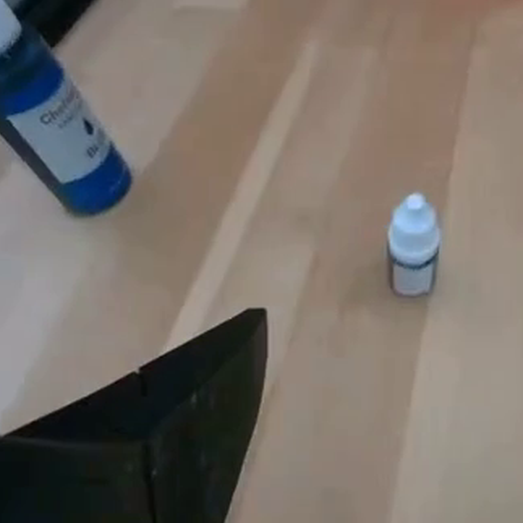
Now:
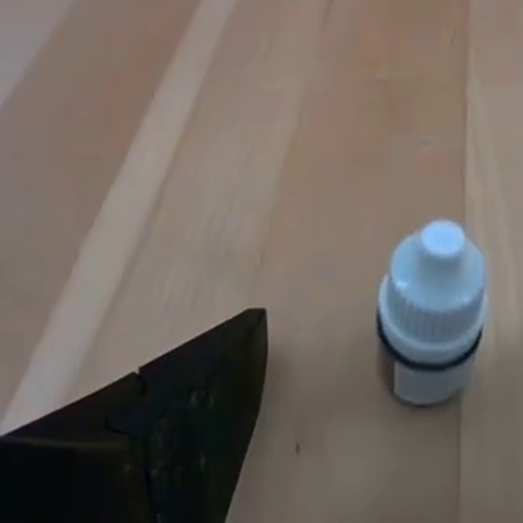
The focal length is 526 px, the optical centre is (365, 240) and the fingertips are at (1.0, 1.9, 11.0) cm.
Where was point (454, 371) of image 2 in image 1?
[424, 271]
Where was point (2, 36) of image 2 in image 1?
[174, 69]
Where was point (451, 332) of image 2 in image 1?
[422, 245]
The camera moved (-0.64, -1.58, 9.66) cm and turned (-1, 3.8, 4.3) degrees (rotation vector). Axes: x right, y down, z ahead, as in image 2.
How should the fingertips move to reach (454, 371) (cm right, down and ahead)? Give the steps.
In image 1: (424, 271)
Lens distortion: small
Without the rotation = (424, 271) rotated by (1, -3.8, -4.3) degrees = (391, 258)
Parallax in y = 258 - 371 = -113 px
Pixels from centre = 258 - 240 = 18 px
Depth = (focal length * move down - pixels from centre * move ahead) / parallax = (526 * (-1.58) - 18 * 9.66) / (-113) = (-831.08 - 173.88) / (-113) = -1004.96 / (-113) = 8.9 cm
Right of the camera = (x - centre x) * depth / focal length = (454 - 365) * 8.9 / 526 = 1.5 cm
Down from the camera = (y - centre y) * depth / focal length = (371 - 240) * 8.9 / 526 = 2.2 cm
From the fingertips = (right, down, depth) - fingertips = (1.5, 2.2, 8.9) - (1.0, 1.9, 11.0) = (0.5, 0.3, -2.1) cm
Is that point where the fingertips would close? yes
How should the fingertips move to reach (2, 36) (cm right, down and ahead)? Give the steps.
In image 1: (174, 69)
Lens distortion: small
Without the rotation = (174, 69) rotated by (1, -3.8, -4.3) degrees = (119, 71)
Parallax in x = 119 - 2 = 117 px
Pixels from centre = 119 - 365 = -246 px
Depth = (focal length * move right - pixels from centre * move ahead) / parallax = (526 * (-0.64) - (-246) * 9.66) / 117 = (-336.64 - (-2376.36)) / 117 = 2039.72 / 117 = 17.4 cm
Right of the camera ≈ -12.2 cm
Down from the camera ≈ -6.8 cm
From the fingertips = (right, down, depth) - fingertips = (-12.2, -6.8, 17.4) - (1.0, 1.9, 11.0) = (-13.2, -8.7, 6.4) cm
Is that point where the fingertips would close? no
